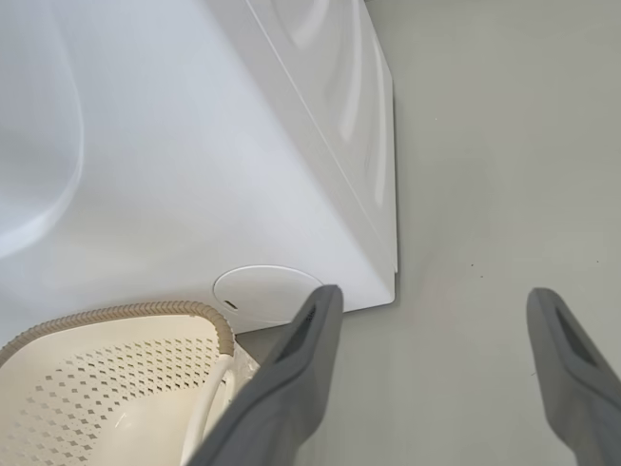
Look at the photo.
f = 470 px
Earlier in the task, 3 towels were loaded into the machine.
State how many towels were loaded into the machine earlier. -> 3 towels were loaded into the machine earlier.
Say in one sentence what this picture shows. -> A gripper's two grey fingers are held above a grey floor, near a white washing machine and a cream basket with holes in it.
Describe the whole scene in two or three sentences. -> A white appliance that looks like a front-loading washing machine fills the upper left, with a round cover near its lower corner. A cream perforated basket with a tan rim sits in front of it at the lower left. The rest of the view is plain grey floor, with two grey gripper fingers reaching in from the bottom edge.
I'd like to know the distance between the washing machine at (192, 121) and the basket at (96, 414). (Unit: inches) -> approximately 15.0 in
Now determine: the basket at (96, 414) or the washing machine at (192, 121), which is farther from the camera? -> the basket
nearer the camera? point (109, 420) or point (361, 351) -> point (361, 351)
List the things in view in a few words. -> Washing machine, perforated basket, gripper fingers, floor
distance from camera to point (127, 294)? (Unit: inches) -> approximately 18.2 in
